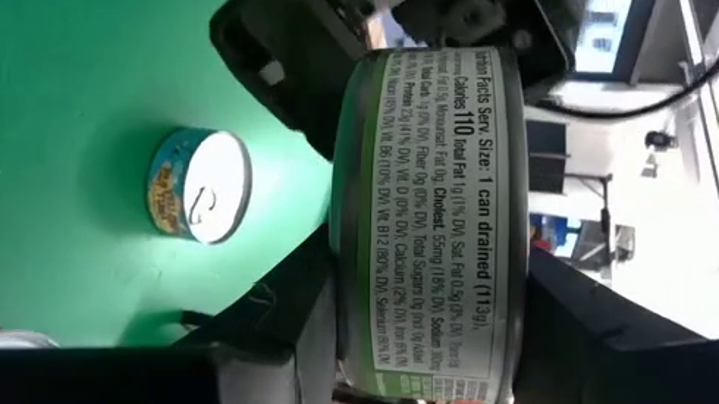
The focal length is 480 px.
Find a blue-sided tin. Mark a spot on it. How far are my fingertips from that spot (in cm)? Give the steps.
Where the fingertips would meet: at (421, 248), depth ≈ 10.9 cm
Blue-sided tin: at (182, 202), depth ≈ 31.7 cm
Ahead = object depth - fingertip depth = 31.7 - 10.9 = 20.8 cm
Right of the fingertips ≈ -13.9 cm
Down from the fingertips ≈ 0.5 cm
Distance = sqrt(ahead^2 + right^2 + down^2) = sqrt(20.8^2 + (-13.9)^2 + 0.5^2) = 25.0 cm
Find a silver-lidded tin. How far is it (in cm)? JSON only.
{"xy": [427, 224], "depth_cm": 8.3}
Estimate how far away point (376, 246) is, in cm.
8.3
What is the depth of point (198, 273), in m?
0.393
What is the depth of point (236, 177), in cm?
37.6
